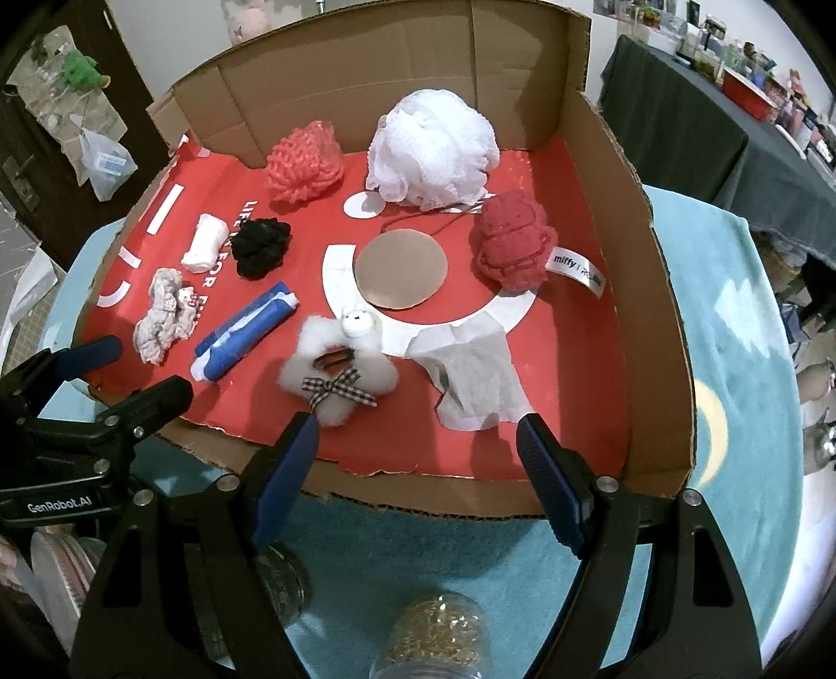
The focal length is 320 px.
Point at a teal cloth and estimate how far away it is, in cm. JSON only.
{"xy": [370, 562], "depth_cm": 12.5}
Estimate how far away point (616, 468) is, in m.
0.11
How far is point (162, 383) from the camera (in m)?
0.11
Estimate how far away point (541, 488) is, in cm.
8.5
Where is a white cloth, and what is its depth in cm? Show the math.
Position in the image: (465, 359)
Edge pixels: (448, 324), (485, 428)
Apparent size = √((485 − 448)² + (428 − 324)²) = 110 px
Real size ≈ 5.3 cm
Distance = focal length × real size / apparent size = 320 × 5.3 / 110 = 15.4 cm
